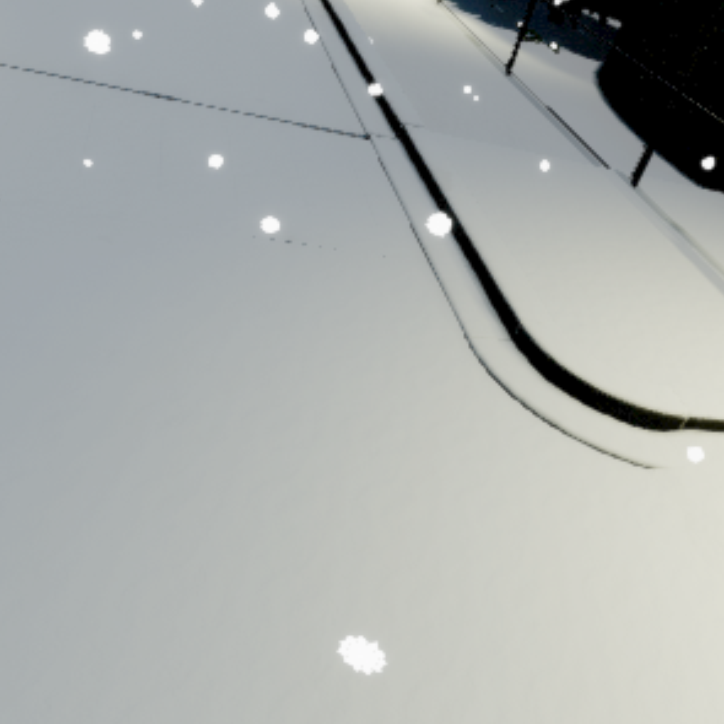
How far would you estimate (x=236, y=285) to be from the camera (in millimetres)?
6278

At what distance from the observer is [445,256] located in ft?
24.6

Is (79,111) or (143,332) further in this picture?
(79,111)

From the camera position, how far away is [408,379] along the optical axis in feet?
19.3

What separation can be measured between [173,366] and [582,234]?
506 cm

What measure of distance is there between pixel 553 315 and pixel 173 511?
150 inches

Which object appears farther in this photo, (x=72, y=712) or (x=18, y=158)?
(x=18, y=158)

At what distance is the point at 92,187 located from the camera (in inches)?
272

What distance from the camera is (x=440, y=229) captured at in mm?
5498

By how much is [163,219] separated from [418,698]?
458 centimetres

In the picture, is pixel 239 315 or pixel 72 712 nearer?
pixel 72 712

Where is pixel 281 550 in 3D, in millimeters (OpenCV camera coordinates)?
(-424, 1000, 4316)

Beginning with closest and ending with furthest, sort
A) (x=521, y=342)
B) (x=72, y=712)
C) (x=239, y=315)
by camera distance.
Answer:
(x=72, y=712), (x=239, y=315), (x=521, y=342)

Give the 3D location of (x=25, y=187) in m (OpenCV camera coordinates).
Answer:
(-2.79, -1.48, 6.63)

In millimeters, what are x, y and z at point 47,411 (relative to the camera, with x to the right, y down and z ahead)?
(-1817, 268, 4701)

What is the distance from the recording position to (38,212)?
6.38 metres

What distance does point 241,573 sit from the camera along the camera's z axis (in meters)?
4.14

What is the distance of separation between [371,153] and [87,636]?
277 inches

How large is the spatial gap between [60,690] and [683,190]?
10.2 metres

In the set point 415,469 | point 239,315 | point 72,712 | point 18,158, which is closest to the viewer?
point 72,712

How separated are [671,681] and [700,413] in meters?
2.41

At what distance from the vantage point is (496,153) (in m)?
9.88

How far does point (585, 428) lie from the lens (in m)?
5.86
